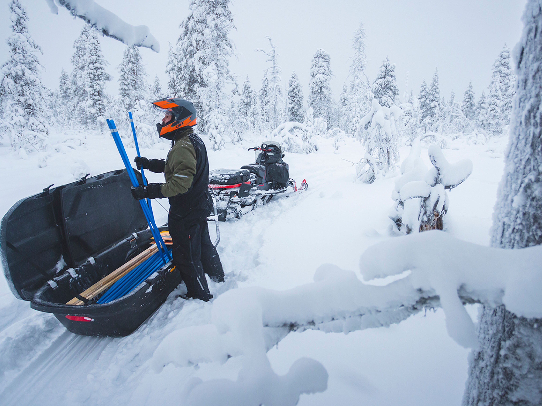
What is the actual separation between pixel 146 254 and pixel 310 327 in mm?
3589

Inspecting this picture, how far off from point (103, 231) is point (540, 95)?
4545mm

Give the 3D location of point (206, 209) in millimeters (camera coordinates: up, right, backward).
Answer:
(-74, -797, -3481)

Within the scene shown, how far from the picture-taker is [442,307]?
858 mm

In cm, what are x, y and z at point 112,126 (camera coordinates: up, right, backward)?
(88, -179, -326)

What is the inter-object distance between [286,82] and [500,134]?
36456 millimetres

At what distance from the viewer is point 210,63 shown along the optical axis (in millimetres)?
15695

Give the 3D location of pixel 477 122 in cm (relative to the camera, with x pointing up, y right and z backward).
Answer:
(1046, 2665, -3134)

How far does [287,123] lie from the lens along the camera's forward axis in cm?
1573

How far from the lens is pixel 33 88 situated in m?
19.4

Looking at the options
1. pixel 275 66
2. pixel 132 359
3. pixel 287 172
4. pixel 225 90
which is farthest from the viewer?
pixel 275 66

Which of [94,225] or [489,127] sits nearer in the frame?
[94,225]

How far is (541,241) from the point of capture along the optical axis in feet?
3.26

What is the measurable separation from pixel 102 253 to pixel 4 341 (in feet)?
3.90

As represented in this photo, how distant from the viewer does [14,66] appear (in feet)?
61.9

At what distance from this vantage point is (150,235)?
4.45 meters

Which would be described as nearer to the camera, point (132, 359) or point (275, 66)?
point (132, 359)

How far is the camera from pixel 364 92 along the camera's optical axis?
25128mm

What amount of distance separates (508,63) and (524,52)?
117 ft

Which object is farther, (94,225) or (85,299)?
(94,225)

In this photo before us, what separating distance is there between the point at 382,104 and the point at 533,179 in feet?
67.3

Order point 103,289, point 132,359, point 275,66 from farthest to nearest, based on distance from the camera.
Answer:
1. point 275,66
2. point 103,289
3. point 132,359

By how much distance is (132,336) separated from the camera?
295 centimetres
